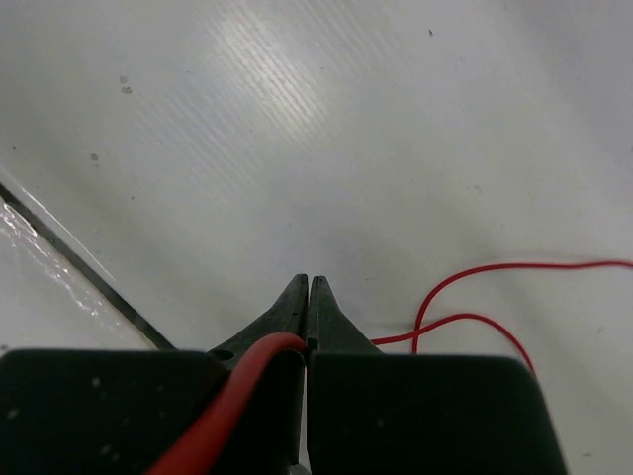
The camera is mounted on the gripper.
- Guess how far the surface at [409, 286] is from the lens.
A: 7cm
B: 12cm
C: 4cm
D: 22cm
- D
- Give me the range from the camera to the surface at [412, 260].
A: 22cm
B: 38cm
- A
- In three-dimensional space, how far apart are the surface at [412, 260] and the surface at [94, 142]?
A: 9cm
B: 18cm
C: 4cm
D: 2cm
- B
- How far into the scene is the surface at [301, 142], counting from the camera?
A: 21cm
B: 6cm
C: 11cm
- A
- In this picture, how far from the camera is the surface at [94, 142]?
A: 2cm
B: 9cm
C: 4cm
D: 20cm
- D
